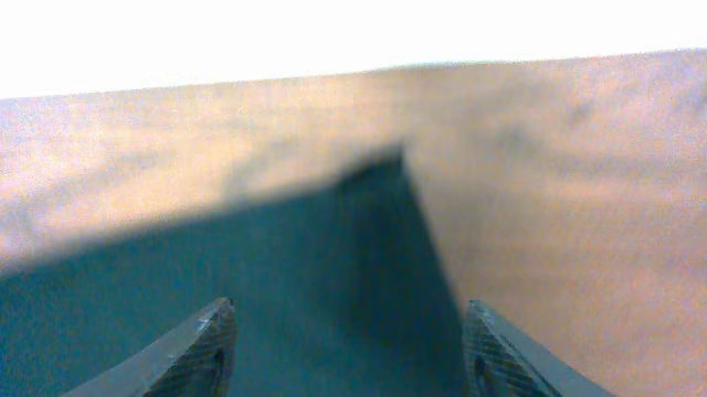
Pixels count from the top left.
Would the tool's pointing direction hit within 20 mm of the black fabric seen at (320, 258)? No
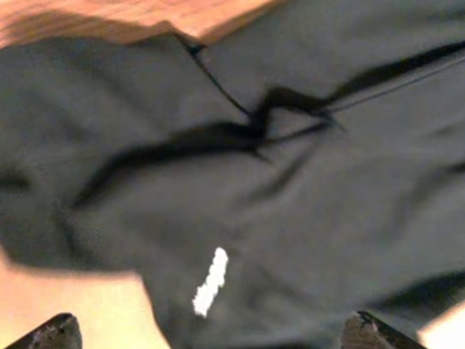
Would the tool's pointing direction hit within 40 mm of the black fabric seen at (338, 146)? No
